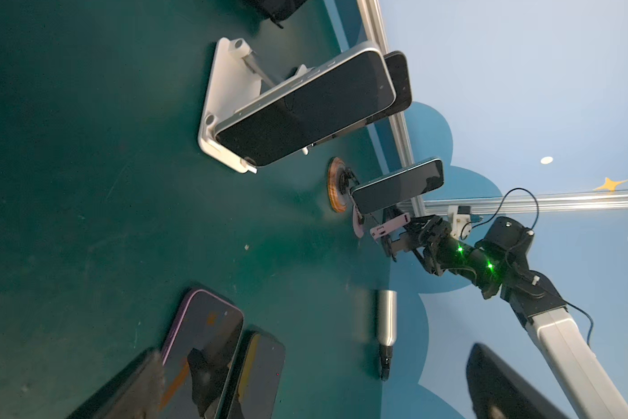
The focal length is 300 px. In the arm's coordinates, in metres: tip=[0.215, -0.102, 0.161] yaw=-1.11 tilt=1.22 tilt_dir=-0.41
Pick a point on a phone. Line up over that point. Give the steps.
Phone: at (314, 104)
Spot straight below the gripper: (51, 316)
Gap right in the image ≈ 0.112 m
Gap up in the image ≈ 0.134 m
Image right, in the arm's axes = (cos(yaw), sin(yaw)) = (cos(-1.11), sin(-1.11)) = (0.445, -0.896)
Image up, in the arm's axes = (-sin(yaw), cos(yaw)) = (0.896, 0.445)
Move = gap right × image right + gap up × image up = 0.112 × (0.445, -0.896) + 0.134 × (0.896, 0.445) = (0.170, -0.041) m
Target = tip + move = (0.215, -0.102) + (0.170, -0.041) = (0.385, -0.143) m
Distance to move = √(0.170² + (-0.041)²) = 0.175 m
Lined up before the move (within 0.02 m)? 0.175 ≥ 0.02, so no
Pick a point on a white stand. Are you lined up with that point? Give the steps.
White stand: at (233, 82)
Spot straight below the gripper: (51, 316)
Gap right in the image ≈ 0.114 m
Gap up in the image ≈ 0.173 m
Image right, in the arm's axes = (cos(yaw), sin(yaw)) = (cos(-1.11), sin(-1.11)) = (0.445, -0.896)
Image up, in the arm's axes = (-sin(yaw), cos(yaw)) = (0.896, 0.445)
Move = gap right × image right + gap up × image up = 0.114 × (0.445, -0.896) + 0.173 × (0.896, 0.445) = (0.206, -0.025) m
Target = tip + move = (0.215, -0.102) + (0.206, -0.025) = (0.421, -0.127) m
Distance to move = √(0.206² + (-0.025)²) = 0.208 m
Lined up (within 0.02 m)? 0.208 ≥ 0.02, so no
